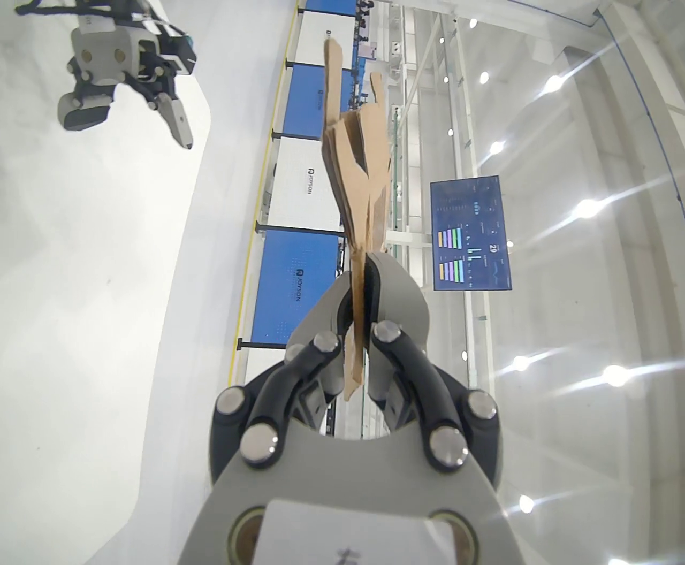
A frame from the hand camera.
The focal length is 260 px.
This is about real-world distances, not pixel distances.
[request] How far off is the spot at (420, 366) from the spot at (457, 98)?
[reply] about 6.87 metres
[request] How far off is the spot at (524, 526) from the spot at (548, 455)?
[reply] about 1.39 metres
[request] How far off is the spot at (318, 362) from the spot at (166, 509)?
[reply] about 2.72 metres
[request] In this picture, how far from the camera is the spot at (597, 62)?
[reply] about 3.61 metres
